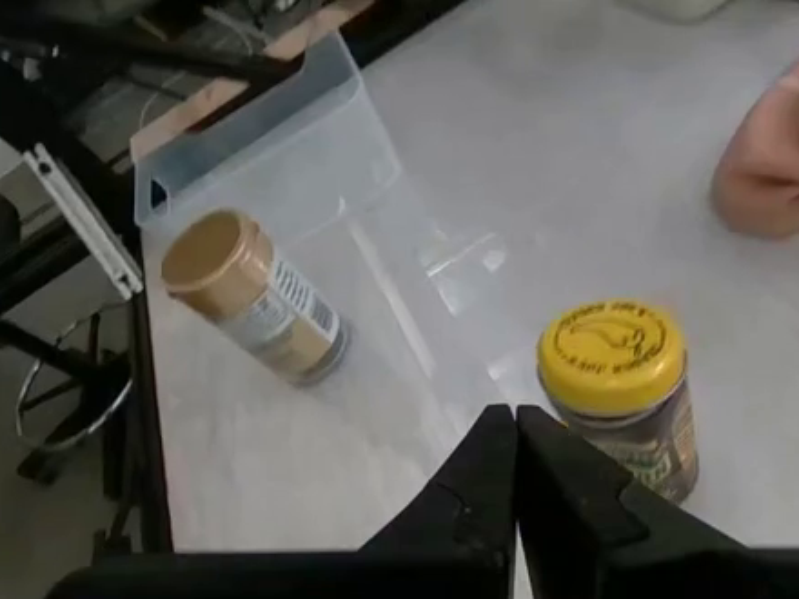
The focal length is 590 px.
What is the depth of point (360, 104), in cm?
42.1
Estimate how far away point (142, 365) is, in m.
0.479
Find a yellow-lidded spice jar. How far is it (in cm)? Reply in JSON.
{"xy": [611, 347], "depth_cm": 19.5}
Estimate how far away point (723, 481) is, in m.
0.270
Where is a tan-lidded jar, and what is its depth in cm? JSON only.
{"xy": [227, 274], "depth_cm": 31.0}
